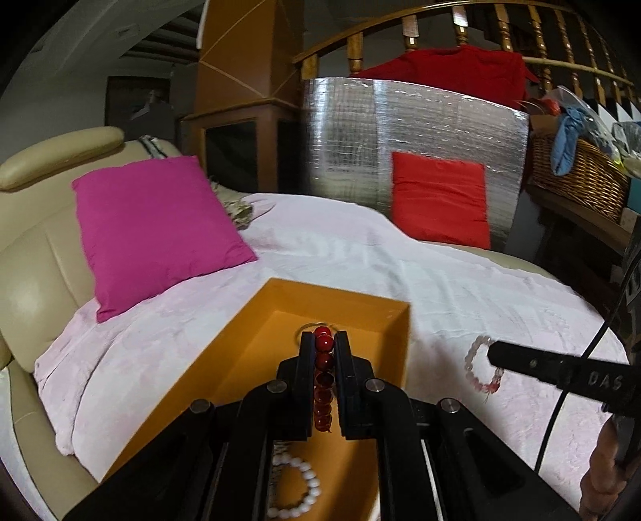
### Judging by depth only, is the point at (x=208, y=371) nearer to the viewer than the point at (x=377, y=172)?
yes

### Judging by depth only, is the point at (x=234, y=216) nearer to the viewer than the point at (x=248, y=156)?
yes

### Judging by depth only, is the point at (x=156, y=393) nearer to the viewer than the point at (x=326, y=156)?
yes

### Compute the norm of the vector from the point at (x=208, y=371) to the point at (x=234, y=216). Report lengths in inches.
18.1 inches

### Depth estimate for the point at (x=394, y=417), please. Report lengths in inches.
2.4 inches

